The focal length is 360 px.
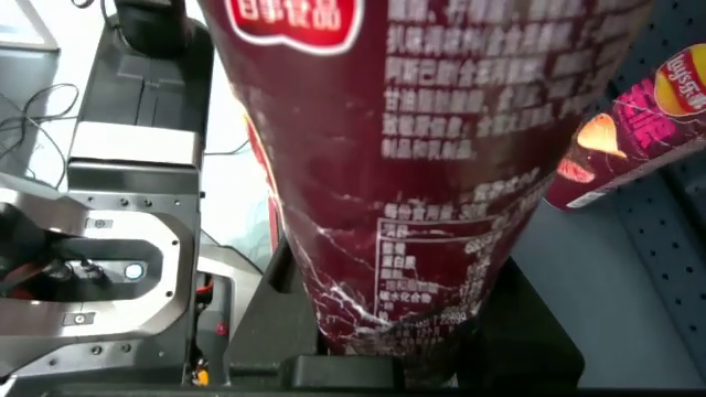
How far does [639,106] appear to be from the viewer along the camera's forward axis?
28.5 centimetres

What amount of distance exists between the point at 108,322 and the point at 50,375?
58 mm

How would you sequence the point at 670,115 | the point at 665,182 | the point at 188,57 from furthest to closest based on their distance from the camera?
the point at 188,57 → the point at 665,182 → the point at 670,115

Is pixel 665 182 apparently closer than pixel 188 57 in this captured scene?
Yes

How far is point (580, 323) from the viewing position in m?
0.327

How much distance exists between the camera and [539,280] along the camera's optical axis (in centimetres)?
33.7

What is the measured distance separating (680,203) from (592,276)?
0.112m

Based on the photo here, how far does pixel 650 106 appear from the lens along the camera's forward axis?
0.278 m

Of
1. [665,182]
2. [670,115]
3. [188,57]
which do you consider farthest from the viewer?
[188,57]

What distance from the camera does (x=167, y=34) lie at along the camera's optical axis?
46.0cm

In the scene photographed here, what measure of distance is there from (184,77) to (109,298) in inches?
11.71

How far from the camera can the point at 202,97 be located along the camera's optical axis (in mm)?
498

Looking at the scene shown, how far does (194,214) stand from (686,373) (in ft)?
1.736

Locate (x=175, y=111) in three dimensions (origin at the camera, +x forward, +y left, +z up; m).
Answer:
(0.475, 0.230, 0.115)

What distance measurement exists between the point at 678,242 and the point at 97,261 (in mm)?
599

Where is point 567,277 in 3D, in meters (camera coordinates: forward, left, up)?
(0.347, -0.207, -0.074)

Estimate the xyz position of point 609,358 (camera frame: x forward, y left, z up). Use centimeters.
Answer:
(31.8, -22.7, -14.0)

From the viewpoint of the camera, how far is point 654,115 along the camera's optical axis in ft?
0.897

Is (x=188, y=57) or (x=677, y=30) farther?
(x=188, y=57)

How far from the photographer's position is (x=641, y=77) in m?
0.384

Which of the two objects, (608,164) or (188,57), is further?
(188,57)

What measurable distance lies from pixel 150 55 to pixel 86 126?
0.129 meters

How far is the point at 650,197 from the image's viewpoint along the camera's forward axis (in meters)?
0.373
